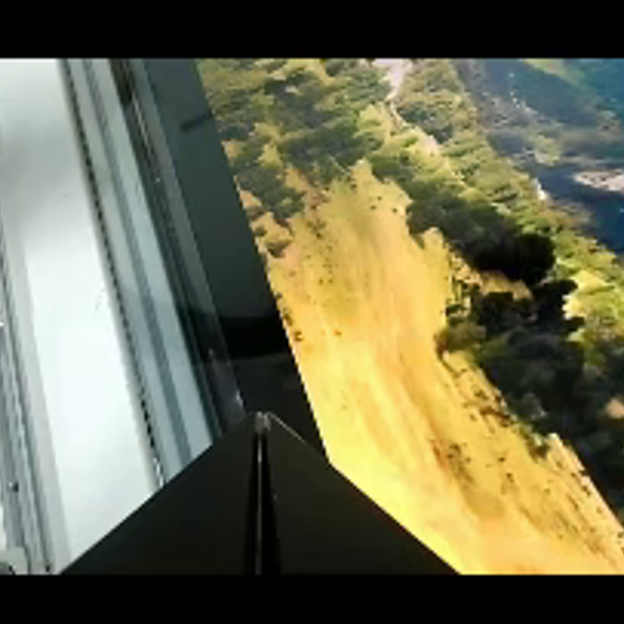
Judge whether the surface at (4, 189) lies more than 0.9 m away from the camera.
No.
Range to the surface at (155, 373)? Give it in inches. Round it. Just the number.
19
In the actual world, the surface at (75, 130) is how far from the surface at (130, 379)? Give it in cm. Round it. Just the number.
25
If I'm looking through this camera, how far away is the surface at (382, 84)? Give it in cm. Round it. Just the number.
53
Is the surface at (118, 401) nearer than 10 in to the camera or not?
No.
